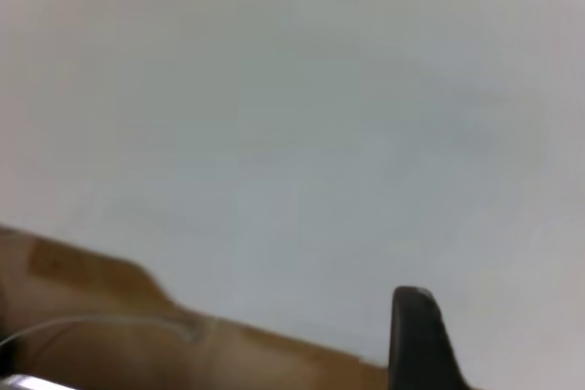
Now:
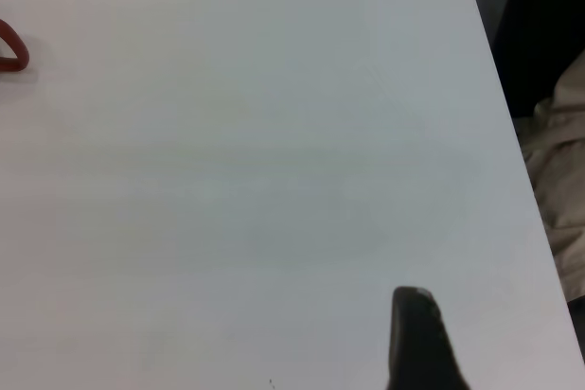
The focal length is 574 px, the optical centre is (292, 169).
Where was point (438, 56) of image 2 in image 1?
out of view
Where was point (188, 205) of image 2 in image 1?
[337, 125]
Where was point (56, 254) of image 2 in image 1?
[208, 140]
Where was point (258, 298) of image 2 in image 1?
[383, 237]
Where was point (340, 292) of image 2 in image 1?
[464, 254]
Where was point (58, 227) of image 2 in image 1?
[214, 115]
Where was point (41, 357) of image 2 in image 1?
[180, 232]
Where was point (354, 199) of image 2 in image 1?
[507, 162]
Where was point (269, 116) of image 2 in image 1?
[442, 47]
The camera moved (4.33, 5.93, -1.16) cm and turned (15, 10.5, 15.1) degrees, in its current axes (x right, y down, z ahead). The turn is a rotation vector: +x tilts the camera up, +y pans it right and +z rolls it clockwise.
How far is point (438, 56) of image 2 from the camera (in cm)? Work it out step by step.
Match in image 1: out of view, so can't triangulate
Estimated depth ≈ 58.6 cm
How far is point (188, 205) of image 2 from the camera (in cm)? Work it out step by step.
Match in image 1: (337, 125)
Lens distortion: small
Corrected for the turn = (337, 125) rotated by (-15, -10.5, -15.1) degrees = (239, 279)
Shift in y = 279 - 205 = 74 px
Pixels from centre = 279 - 169 = 110 px
Depth = (focal length × move down - pixels from centre × move ahead) / shift = (574 × 5.93 - 110 × (-1.16)) / 74 = (3403.82 - (-127.6)) / 74 = 3531.42 / 74 = 47.7 cm
